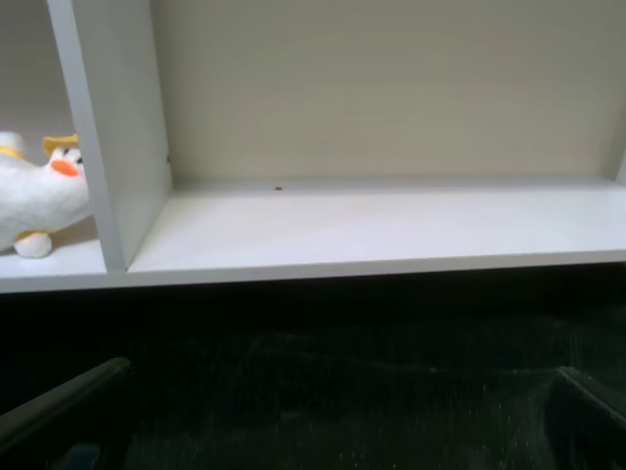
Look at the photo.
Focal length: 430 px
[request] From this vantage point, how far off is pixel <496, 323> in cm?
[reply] approximately 39.0cm
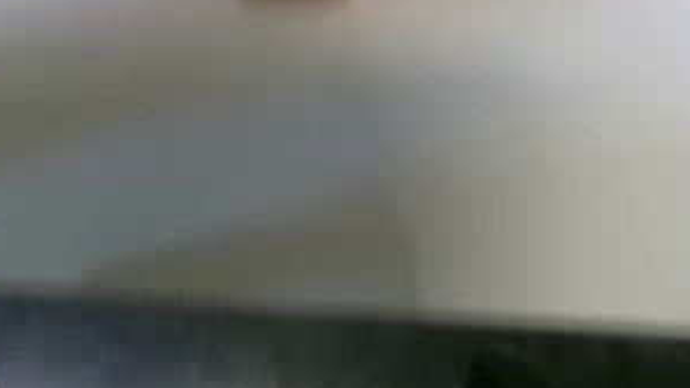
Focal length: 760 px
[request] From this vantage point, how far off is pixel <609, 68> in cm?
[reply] approximately 12.8cm
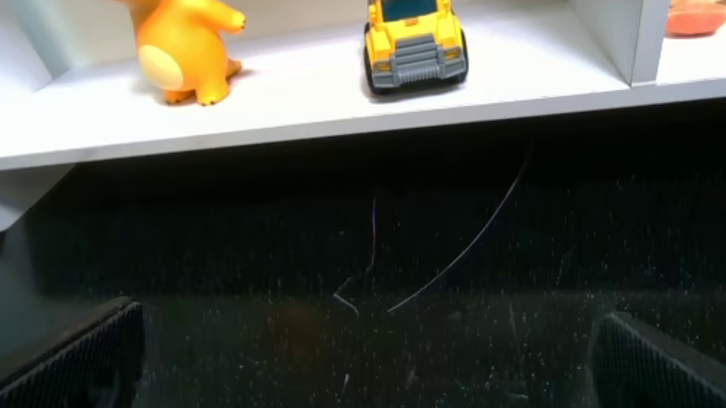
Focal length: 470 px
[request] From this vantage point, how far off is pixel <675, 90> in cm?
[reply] approximately 26.1cm
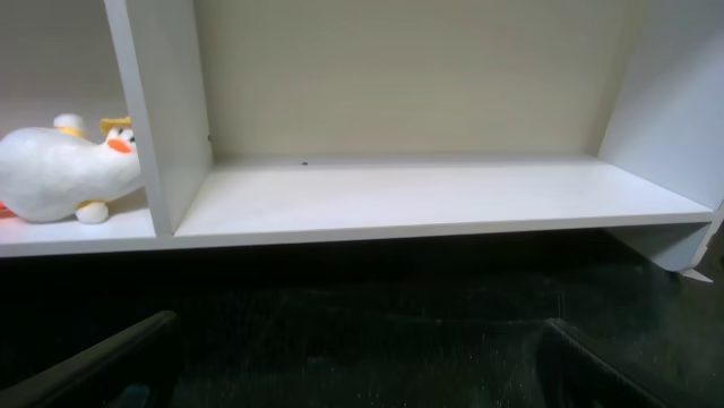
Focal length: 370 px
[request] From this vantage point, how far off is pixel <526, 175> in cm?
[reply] approximately 45.6cm
